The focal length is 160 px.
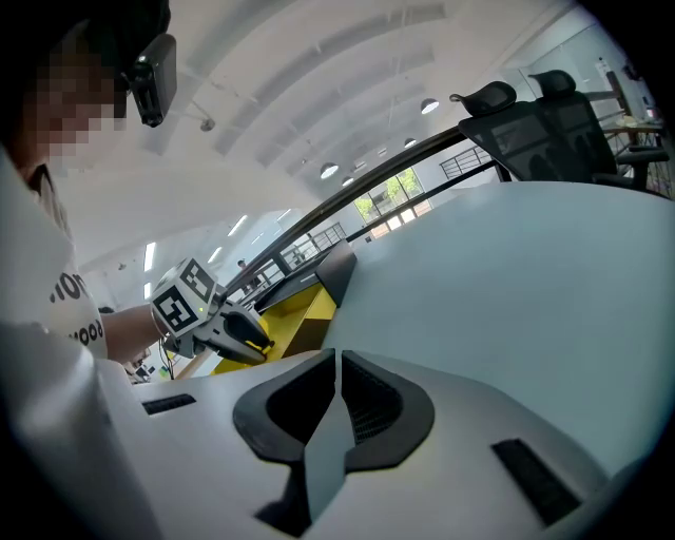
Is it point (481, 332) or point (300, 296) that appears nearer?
point (481, 332)

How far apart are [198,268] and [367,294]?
26.4cm

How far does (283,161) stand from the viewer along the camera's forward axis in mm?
4120

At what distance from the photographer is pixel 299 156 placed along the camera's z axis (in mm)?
4240

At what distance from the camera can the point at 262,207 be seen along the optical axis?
3618 millimetres

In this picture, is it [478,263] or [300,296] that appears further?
[300,296]

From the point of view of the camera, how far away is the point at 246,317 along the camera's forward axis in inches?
10.18

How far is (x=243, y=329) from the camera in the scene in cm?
25.5

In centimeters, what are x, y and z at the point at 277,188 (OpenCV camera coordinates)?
(-179.3, -244.1, 430.1)

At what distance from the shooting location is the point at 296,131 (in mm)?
3311

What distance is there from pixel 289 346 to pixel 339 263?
21.0cm

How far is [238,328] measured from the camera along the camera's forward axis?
25.3 cm

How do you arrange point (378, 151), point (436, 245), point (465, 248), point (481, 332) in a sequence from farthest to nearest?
point (378, 151)
point (436, 245)
point (465, 248)
point (481, 332)

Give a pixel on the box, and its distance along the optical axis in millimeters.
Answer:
(295, 311), 353 millimeters

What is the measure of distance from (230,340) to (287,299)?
123 millimetres

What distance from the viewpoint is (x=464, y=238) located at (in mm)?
236

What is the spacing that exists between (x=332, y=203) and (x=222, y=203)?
3059 mm

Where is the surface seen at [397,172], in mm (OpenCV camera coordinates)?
(272, -447, 640)

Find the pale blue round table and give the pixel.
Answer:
[527,275]
